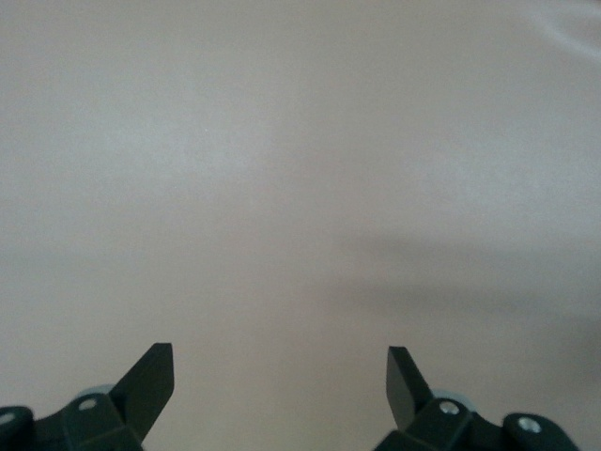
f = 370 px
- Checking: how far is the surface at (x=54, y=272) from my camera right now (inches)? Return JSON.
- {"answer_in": 23.6}
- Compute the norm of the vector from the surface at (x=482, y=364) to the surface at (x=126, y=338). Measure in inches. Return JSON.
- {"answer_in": 23.8}
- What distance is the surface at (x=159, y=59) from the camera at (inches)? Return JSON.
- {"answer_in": 22.4}
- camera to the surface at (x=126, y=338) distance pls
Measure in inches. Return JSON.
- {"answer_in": 24.0}
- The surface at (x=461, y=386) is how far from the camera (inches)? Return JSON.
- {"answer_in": 24.3}
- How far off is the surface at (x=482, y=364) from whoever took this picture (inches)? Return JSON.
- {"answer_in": 24.1}
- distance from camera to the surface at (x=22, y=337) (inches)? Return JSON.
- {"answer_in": 24.0}
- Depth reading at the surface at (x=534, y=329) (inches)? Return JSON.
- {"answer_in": 23.9}
